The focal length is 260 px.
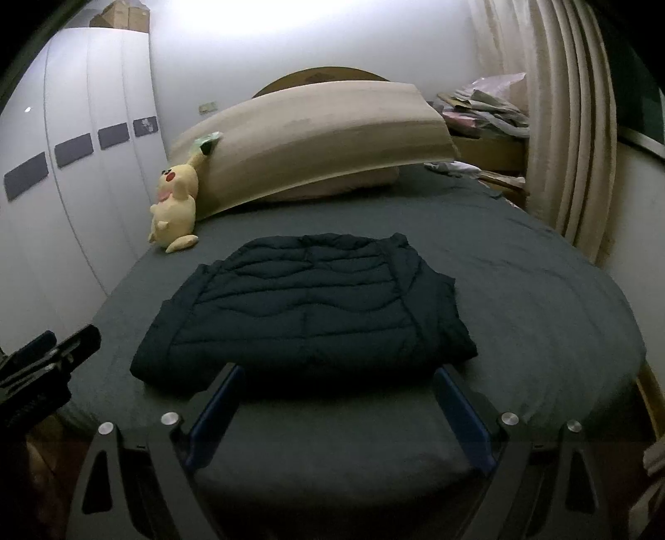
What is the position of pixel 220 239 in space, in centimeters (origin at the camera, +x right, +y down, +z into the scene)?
(-31.6, -14.2, 64.2)

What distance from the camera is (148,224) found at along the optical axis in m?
1.412

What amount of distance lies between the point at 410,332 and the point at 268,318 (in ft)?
0.530

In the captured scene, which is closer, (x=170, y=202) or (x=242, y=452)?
(x=242, y=452)

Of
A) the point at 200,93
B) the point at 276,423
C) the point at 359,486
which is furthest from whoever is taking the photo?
the point at 200,93

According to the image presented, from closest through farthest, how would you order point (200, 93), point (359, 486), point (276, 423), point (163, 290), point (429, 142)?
point (359, 486), point (276, 423), point (163, 290), point (429, 142), point (200, 93)

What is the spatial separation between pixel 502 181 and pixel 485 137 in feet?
0.947

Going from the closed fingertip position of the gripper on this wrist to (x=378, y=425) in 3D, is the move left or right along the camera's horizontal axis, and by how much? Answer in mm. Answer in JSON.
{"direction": "right", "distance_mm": 43}

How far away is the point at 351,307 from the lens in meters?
0.301

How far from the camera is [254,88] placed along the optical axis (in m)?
1.351

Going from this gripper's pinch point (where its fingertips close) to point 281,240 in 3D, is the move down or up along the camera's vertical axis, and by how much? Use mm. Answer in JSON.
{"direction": "up", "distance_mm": 130}

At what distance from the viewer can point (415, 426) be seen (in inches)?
8.63

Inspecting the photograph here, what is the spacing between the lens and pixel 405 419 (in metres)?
0.227

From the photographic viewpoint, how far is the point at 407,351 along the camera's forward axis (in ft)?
0.796

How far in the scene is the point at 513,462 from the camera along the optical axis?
0.048 meters

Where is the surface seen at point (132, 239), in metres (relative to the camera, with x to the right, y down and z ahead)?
(-1.366, -0.342, 1.280)

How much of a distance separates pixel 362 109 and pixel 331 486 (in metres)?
0.918

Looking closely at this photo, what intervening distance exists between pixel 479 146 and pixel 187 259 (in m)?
1.424

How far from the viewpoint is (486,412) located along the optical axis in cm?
7.3

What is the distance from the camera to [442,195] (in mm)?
743

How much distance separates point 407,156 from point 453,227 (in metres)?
0.315

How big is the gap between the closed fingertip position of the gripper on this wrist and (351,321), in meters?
0.147

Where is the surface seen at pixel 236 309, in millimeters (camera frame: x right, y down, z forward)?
(-130, 26, 316)

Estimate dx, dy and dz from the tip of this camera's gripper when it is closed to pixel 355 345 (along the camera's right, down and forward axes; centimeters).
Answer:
(1.9, 1.8, 11.7)

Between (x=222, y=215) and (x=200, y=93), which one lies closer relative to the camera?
(x=222, y=215)

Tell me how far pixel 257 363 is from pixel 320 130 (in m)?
0.719

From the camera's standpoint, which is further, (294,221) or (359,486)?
(294,221)
